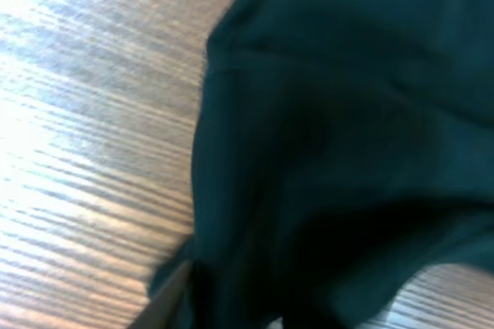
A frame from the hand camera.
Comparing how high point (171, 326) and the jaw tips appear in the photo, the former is lower.
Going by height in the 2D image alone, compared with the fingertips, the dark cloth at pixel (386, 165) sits higher.
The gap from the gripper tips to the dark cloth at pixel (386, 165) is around 0.107 m.
